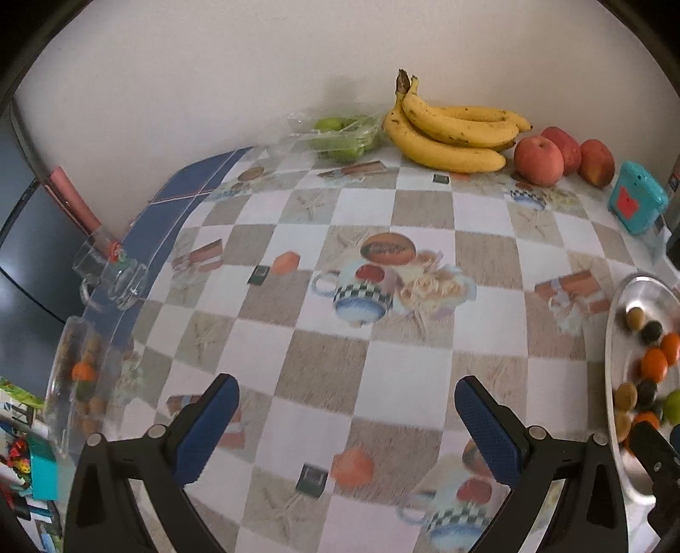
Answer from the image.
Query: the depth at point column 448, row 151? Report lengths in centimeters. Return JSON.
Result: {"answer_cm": 27.0}
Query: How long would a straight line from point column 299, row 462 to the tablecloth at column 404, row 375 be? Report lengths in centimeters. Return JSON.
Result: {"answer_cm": 10.3}
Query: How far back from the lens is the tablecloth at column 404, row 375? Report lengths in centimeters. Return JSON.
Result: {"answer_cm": 18.5}
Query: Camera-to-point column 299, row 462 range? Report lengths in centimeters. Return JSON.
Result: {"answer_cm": 16.4}
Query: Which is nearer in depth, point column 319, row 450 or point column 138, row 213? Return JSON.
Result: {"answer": "point column 319, row 450"}
